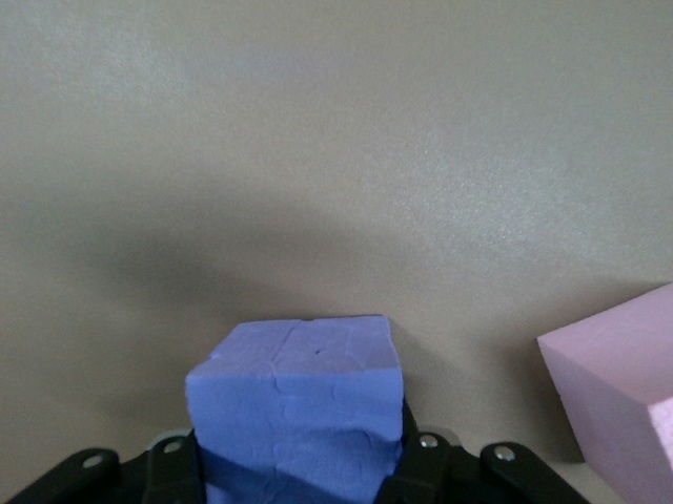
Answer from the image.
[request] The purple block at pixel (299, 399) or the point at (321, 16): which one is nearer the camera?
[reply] The purple block at pixel (299, 399) is nearer the lens.
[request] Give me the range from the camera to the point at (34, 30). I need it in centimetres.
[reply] Roughly 15.9 centimetres.
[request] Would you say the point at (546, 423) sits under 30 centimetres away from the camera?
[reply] Yes
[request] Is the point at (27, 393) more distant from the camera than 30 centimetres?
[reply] No
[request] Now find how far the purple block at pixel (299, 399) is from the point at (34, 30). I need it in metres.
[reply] It comes to 0.175 metres.
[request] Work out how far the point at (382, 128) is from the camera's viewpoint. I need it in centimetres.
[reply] Approximately 15.8 centimetres.
